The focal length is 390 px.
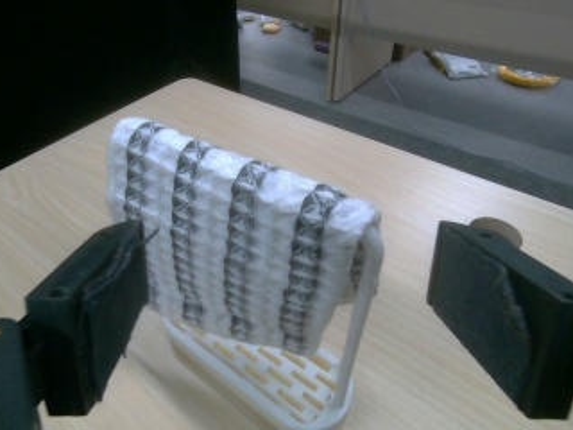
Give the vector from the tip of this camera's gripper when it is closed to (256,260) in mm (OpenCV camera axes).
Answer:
(-13, 15, 73)

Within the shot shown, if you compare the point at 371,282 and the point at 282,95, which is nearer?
the point at 371,282

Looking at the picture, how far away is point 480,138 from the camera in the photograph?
1665mm

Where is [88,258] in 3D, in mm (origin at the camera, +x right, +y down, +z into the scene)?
(-38, 9, 72)

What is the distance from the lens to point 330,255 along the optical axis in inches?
6.30

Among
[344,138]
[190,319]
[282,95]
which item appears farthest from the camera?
[282,95]

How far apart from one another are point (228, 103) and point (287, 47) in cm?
194.7

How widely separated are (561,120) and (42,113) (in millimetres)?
2004

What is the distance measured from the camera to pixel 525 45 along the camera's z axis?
1.364 meters

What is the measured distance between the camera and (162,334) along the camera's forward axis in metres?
0.326

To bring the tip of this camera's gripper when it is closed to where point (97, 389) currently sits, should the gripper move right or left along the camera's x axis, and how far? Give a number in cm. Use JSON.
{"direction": "left", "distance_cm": 3.3}

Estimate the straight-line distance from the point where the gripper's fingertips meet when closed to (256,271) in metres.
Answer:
0.079

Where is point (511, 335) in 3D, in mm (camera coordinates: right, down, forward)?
(42, 23, 76)

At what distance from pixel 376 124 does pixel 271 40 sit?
1.114 metres

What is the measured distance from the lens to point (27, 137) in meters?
1.044

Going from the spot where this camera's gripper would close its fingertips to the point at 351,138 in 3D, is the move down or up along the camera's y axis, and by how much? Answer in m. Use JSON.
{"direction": "up", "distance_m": 0.110}

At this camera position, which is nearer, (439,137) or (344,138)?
(344,138)

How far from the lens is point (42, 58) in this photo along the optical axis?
3.285ft

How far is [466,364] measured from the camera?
315 mm

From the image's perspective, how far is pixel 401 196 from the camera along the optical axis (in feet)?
1.496

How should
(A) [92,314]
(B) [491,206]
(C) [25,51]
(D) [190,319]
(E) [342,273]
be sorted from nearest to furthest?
(A) [92,314]
(E) [342,273]
(D) [190,319]
(B) [491,206]
(C) [25,51]

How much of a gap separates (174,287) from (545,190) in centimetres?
153.7

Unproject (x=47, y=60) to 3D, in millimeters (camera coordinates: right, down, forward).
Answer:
(-661, -430, 1016)

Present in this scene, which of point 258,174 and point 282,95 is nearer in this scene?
point 258,174

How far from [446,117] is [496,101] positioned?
0.991 ft

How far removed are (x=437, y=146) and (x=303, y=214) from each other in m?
1.610

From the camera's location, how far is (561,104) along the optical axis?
73.40 inches
